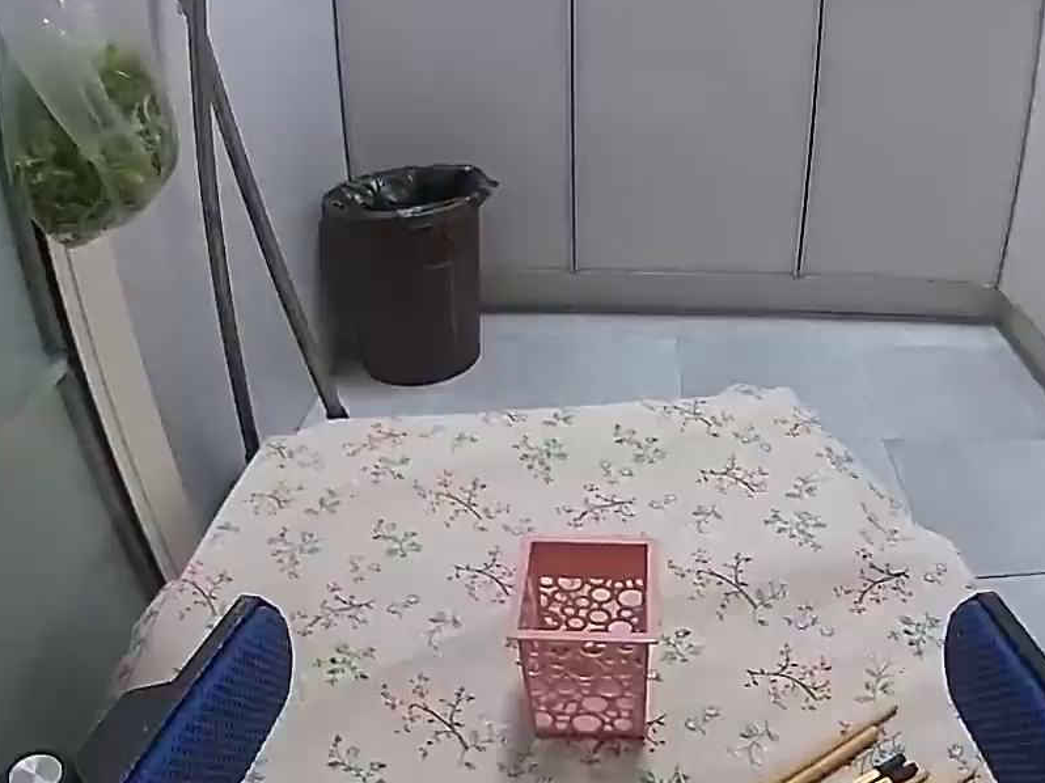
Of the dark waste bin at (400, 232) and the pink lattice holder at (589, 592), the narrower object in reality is the pink lattice holder.
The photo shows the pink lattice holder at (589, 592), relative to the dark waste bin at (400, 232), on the right.
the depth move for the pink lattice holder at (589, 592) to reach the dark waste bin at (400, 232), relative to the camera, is farther
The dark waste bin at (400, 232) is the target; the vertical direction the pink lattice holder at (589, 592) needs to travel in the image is up.
